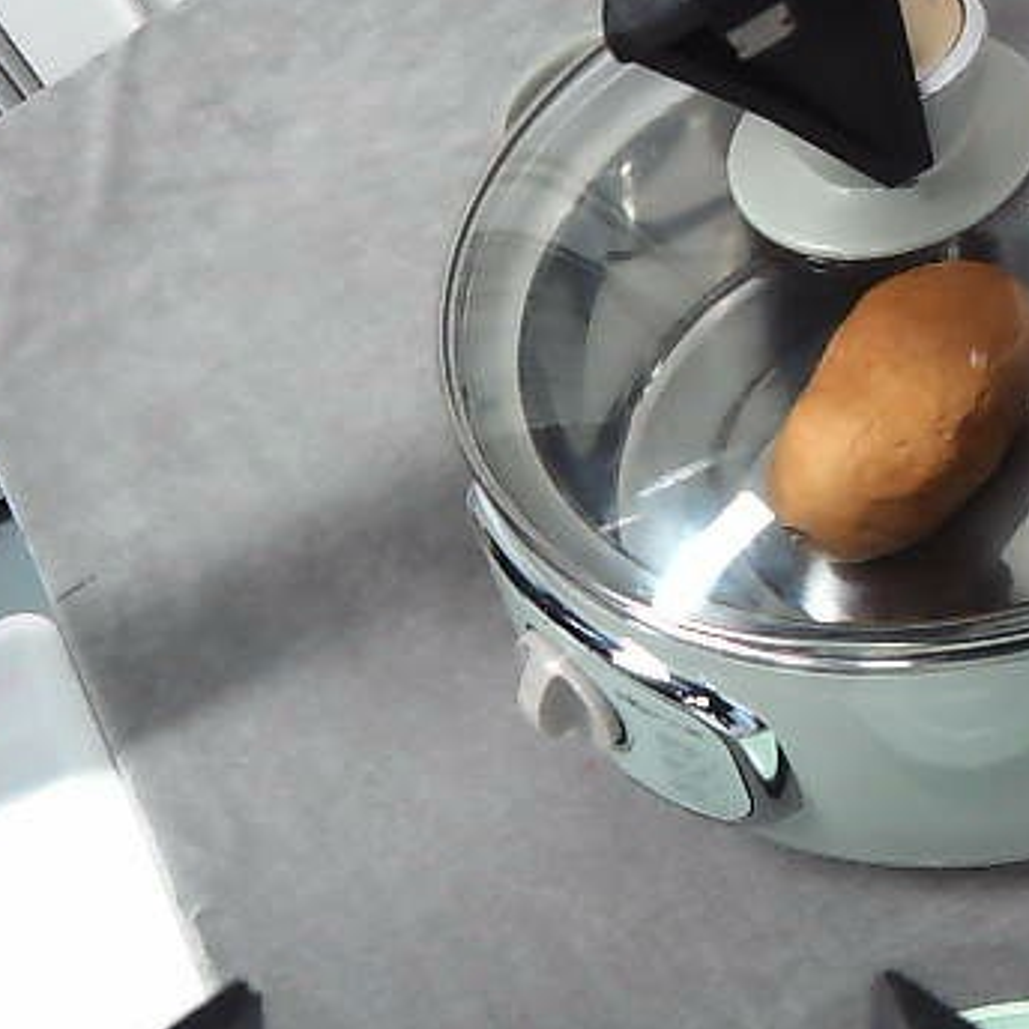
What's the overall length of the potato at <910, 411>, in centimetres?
About 8.8 centimetres
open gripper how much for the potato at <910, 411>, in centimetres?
About 5.6 centimetres
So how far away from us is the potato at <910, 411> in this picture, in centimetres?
About 35.3 centimetres
